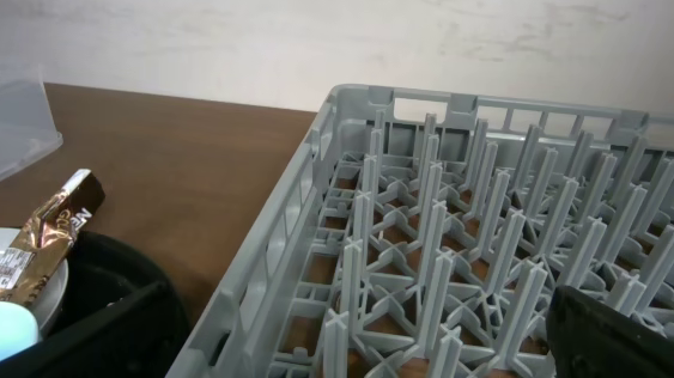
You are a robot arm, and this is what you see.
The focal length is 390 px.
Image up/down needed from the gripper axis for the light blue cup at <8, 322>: down
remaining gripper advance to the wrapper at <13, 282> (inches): 5
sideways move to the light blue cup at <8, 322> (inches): 7 left
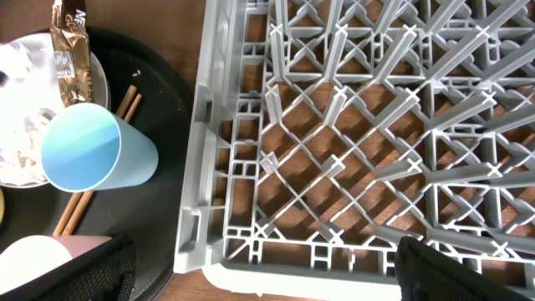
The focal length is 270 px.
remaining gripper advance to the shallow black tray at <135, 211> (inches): 7
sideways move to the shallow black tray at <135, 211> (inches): 6 left
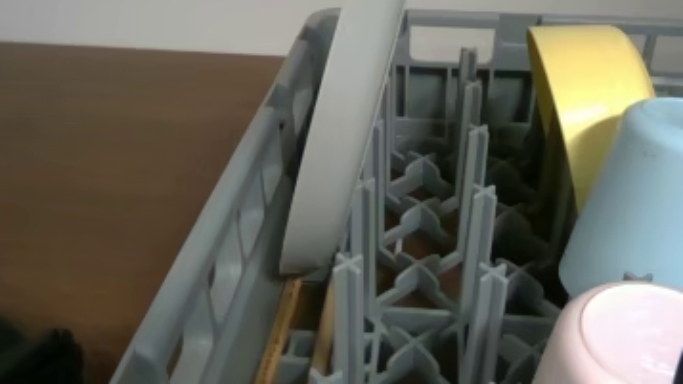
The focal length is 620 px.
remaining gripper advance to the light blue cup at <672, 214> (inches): 5
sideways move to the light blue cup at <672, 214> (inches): 4 right
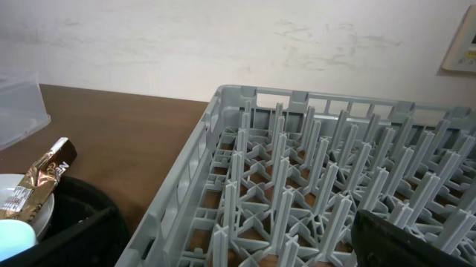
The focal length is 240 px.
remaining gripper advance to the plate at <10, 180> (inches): 7
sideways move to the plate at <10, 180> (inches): 12 left
